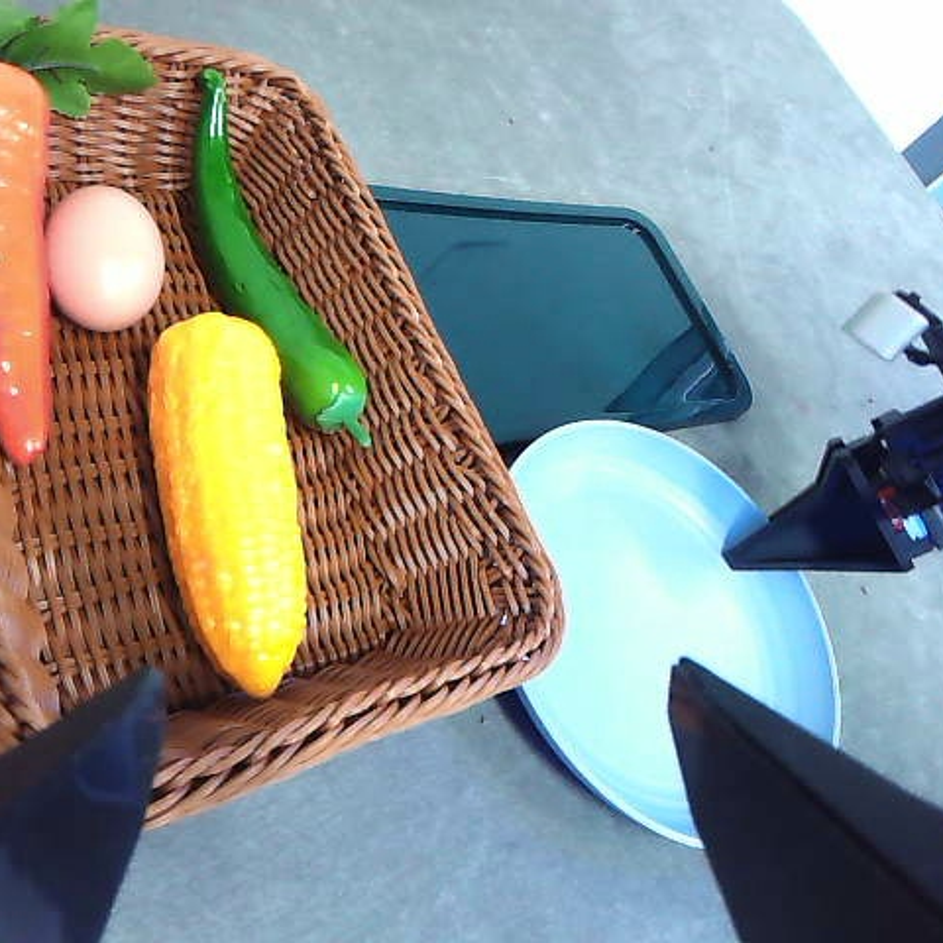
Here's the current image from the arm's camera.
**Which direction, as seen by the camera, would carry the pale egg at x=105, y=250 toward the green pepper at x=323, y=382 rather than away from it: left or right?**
Right

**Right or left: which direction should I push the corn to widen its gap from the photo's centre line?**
Left

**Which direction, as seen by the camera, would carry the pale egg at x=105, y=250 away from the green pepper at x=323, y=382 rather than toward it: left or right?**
Left

